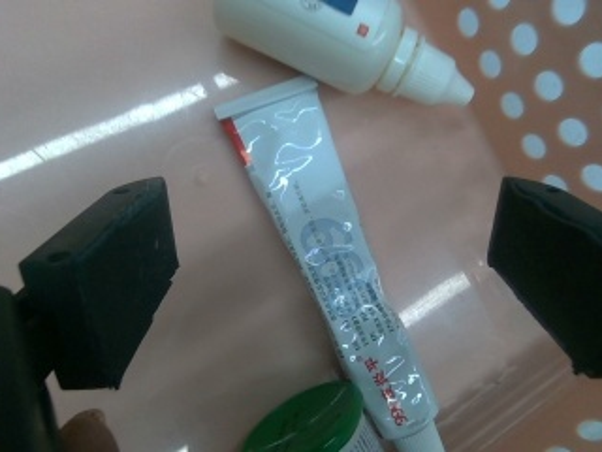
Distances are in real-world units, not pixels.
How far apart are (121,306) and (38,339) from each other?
0.047 ft

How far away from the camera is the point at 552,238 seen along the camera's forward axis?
0.252 ft

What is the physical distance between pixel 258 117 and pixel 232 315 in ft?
0.212

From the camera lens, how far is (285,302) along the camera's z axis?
0.450 ft

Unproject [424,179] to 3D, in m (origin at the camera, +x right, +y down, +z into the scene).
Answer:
(0.044, -0.017, 0.145)

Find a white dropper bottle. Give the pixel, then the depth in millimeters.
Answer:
(335, 34), 113 millimeters

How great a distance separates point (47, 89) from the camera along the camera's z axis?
129mm

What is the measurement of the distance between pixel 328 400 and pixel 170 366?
52 millimetres

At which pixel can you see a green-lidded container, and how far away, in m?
(309, 424), 0.112 m

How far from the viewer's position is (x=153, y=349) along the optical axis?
0.131 m

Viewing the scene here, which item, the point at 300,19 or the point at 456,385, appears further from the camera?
the point at 456,385

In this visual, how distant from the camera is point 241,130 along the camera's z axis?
0.132 meters

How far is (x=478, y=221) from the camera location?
14.8 cm

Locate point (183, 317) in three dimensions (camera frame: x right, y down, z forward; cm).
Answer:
(-3.8, 2.9, 13.2)

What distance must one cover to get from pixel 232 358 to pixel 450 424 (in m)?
0.081

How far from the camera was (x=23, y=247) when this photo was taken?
12.7 centimetres

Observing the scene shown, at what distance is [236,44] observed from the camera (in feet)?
0.452

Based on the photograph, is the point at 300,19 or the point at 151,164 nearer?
the point at 300,19
